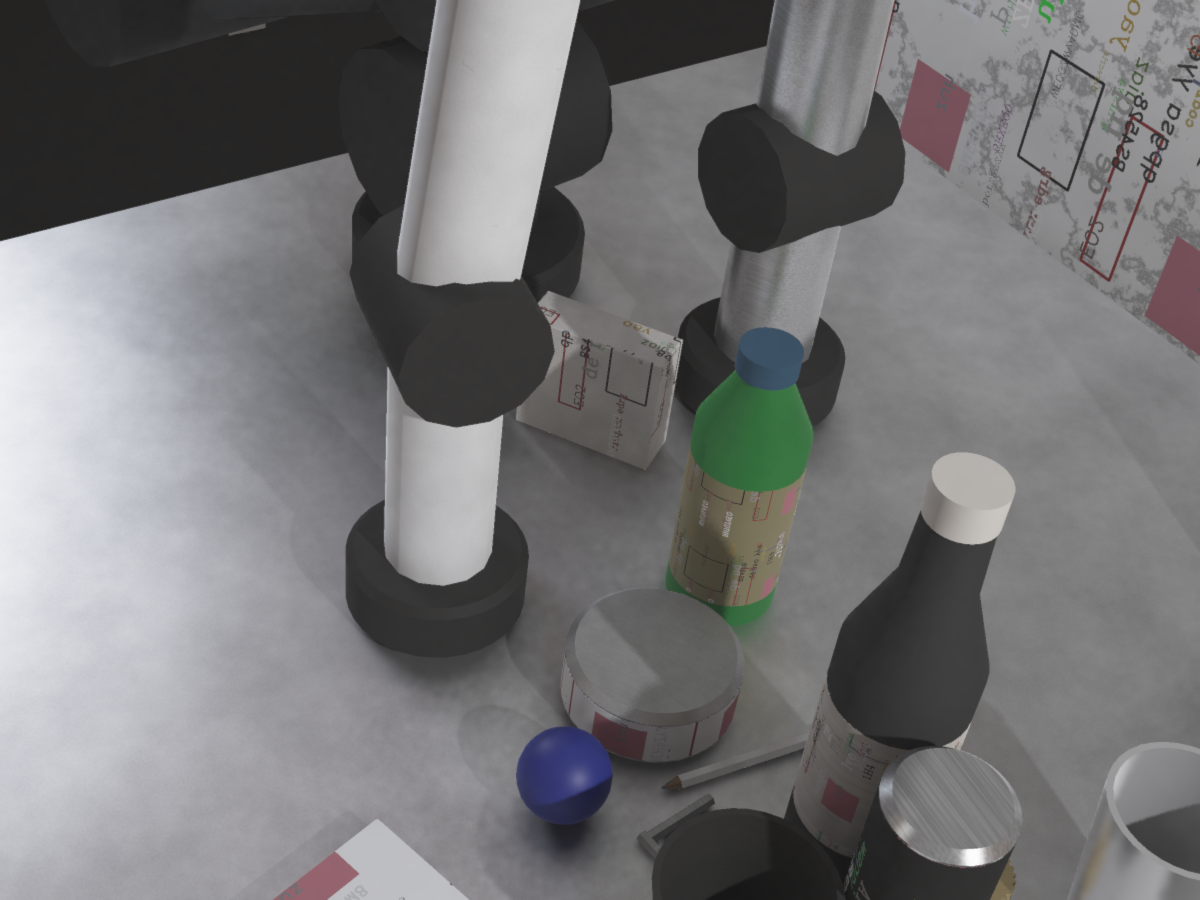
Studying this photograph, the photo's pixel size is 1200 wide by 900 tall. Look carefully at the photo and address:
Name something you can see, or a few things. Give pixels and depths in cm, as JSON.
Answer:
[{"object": "box", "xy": [605, 382], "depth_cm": 89.1}, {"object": "bottle", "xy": [743, 481], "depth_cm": 77.0}]

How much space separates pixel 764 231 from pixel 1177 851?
36.2cm

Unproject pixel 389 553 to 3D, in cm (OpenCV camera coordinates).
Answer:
(-10.1, 5.0, 79.4)

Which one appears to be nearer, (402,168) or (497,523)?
(497,523)

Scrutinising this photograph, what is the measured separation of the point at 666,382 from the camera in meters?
0.888

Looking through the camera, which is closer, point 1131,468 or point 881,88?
point 1131,468

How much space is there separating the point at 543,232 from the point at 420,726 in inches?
14.36

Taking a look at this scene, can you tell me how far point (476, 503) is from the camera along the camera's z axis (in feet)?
2.503

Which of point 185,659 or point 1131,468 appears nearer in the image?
point 185,659

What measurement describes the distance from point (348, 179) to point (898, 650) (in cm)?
61.3

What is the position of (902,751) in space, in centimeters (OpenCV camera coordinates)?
(11.8, 11.7, 64.3)

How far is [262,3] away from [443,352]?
0.341 metres

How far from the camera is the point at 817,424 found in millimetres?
962

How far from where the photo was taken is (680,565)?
0.828 metres

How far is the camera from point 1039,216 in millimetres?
1292

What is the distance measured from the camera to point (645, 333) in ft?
2.912

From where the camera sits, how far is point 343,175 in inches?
43.48

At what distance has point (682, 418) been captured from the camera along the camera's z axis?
3.130 ft
